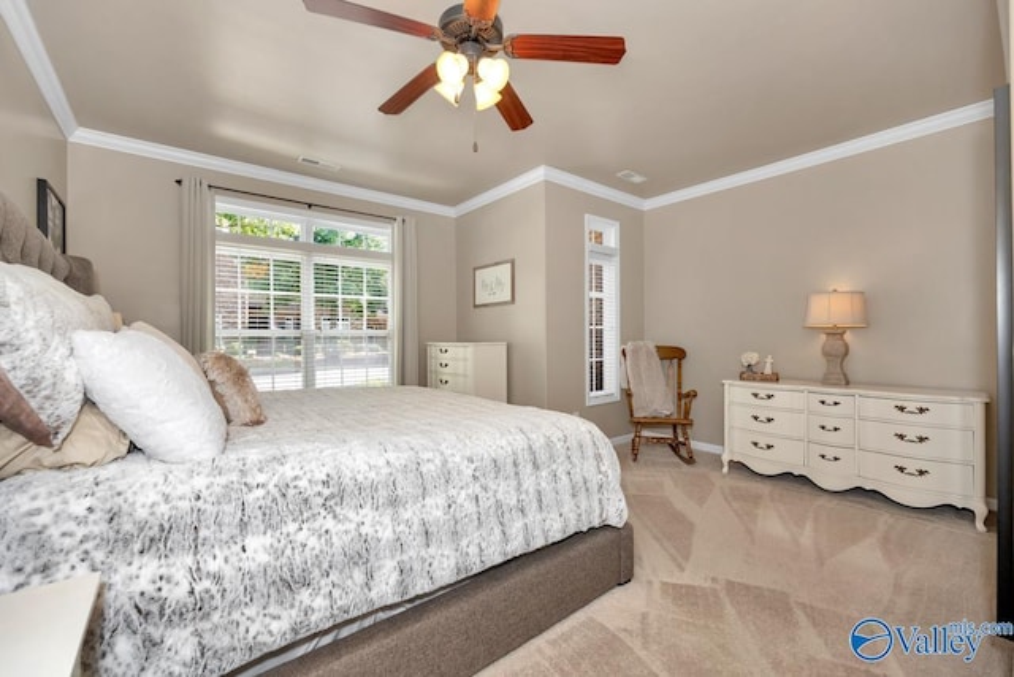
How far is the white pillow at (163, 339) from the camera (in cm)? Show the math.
Edge pixels: (121, 328), (205, 377)
Actual size: about 39.8 cm
Size in pixels = sqrt((205 - 121)^2 + (377 - 328)^2) = 97 px
Focal length: about 450 px
Depth = focal length * actual size / size in pixels = 450 * 39.8 / 97 = 184.6 cm
